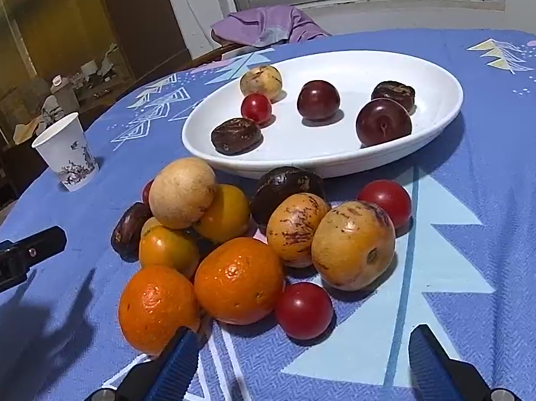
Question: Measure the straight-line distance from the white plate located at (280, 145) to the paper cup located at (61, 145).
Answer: 11 inches.

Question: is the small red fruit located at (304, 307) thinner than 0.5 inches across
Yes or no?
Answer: No.

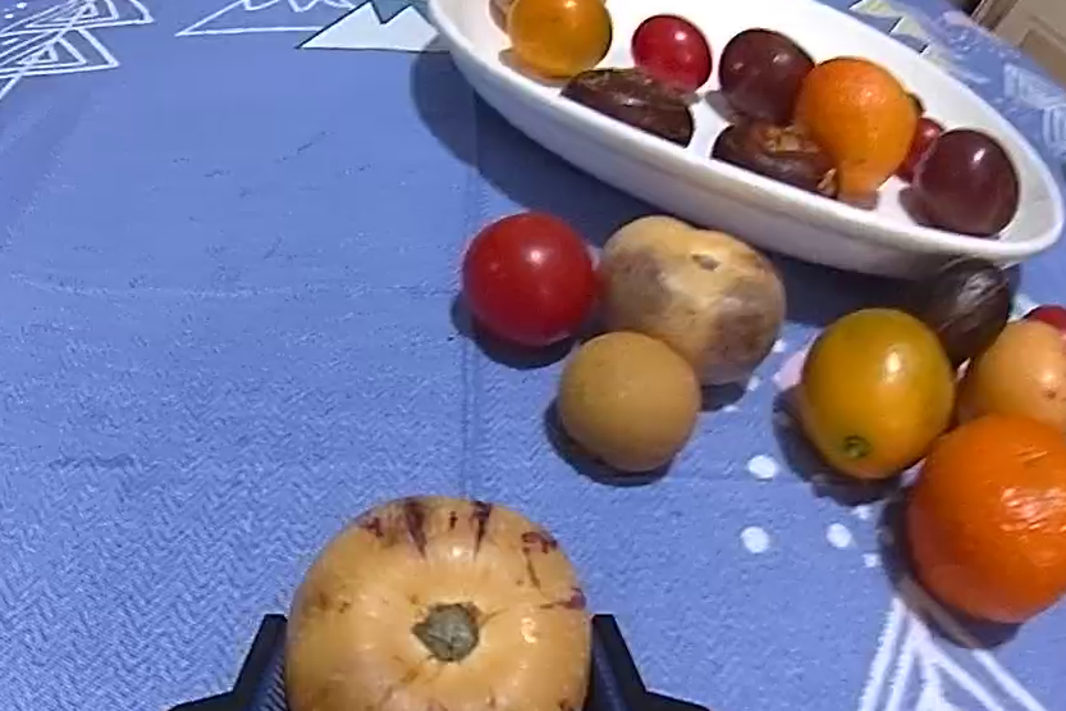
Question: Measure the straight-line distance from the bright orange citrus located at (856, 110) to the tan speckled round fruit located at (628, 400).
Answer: 6 inches.

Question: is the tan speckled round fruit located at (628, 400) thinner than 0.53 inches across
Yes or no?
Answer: No.

